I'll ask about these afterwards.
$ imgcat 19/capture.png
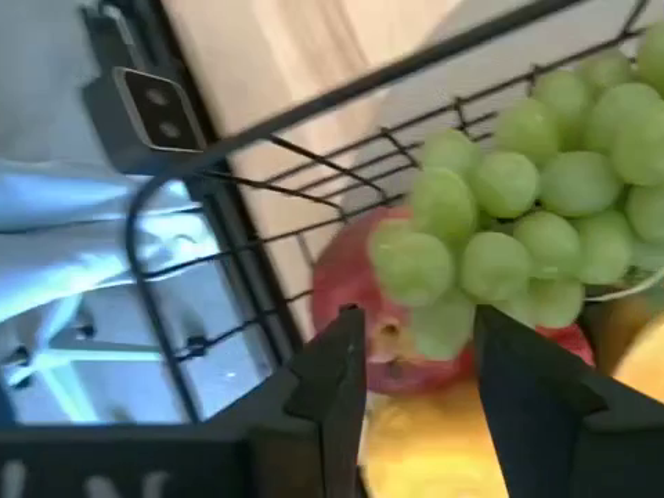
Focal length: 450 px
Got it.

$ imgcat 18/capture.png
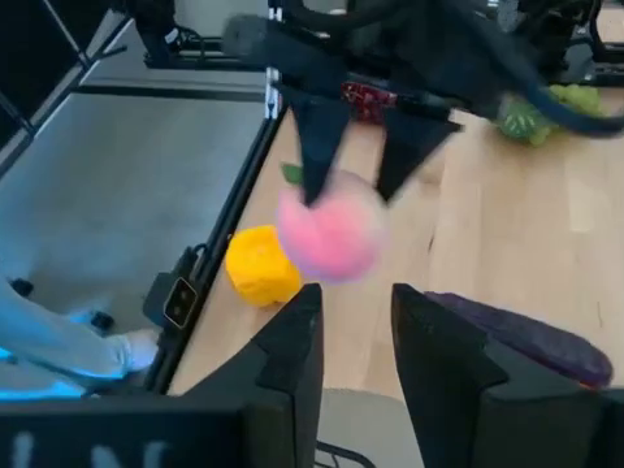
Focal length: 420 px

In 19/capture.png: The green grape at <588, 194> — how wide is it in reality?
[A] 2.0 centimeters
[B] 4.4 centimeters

A

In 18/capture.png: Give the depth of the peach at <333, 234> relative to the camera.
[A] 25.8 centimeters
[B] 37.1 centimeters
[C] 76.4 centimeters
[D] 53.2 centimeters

A

